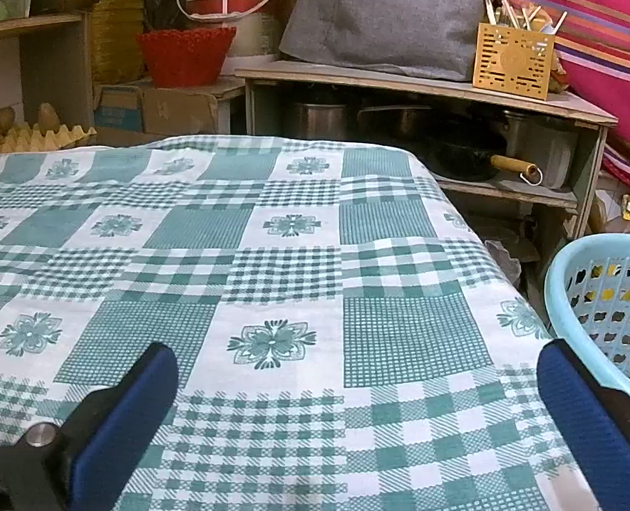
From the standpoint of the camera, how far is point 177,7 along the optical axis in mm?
1013

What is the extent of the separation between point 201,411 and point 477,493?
13.0 cm

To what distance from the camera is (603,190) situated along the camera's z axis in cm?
111.5

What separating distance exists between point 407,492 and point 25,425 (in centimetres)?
18.7

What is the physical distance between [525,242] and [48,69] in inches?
50.20

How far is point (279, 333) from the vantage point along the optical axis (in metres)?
0.255

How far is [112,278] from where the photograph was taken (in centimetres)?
29.8

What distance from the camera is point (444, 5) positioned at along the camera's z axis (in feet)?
2.447

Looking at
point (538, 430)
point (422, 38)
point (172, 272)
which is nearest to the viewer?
point (538, 430)

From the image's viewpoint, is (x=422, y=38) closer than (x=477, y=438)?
No

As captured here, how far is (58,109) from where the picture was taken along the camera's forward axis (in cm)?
87.8

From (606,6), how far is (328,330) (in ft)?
3.754

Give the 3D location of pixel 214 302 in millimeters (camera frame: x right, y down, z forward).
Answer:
(-66, 31, 282)

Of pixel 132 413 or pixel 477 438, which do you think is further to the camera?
pixel 477 438

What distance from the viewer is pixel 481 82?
75.7 cm

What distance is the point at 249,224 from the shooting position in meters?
0.379

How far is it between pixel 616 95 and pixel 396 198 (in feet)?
3.098

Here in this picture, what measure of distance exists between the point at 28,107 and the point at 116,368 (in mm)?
1022

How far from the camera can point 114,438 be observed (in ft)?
0.261

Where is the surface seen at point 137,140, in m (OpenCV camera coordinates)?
(-0.383, -0.237, 0.864)

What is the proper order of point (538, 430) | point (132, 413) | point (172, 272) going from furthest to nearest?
point (172, 272) > point (538, 430) > point (132, 413)

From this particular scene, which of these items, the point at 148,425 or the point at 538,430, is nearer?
the point at 148,425

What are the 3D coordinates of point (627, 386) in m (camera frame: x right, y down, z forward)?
(0.149, 0.069, 0.168)
